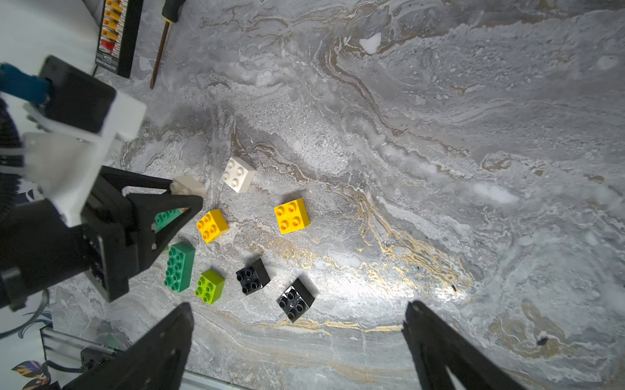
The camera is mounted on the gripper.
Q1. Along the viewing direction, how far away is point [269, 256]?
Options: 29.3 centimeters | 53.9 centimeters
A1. 29.3 centimeters

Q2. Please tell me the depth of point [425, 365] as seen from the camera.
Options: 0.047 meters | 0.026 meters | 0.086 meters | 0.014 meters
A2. 0.086 meters

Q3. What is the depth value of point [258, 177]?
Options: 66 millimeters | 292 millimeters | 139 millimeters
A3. 292 millimeters

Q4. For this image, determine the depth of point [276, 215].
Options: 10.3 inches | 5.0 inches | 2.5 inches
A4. 10.3 inches

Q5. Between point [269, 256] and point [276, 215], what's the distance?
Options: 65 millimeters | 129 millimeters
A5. 65 millimeters

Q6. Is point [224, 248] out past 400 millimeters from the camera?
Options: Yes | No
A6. No

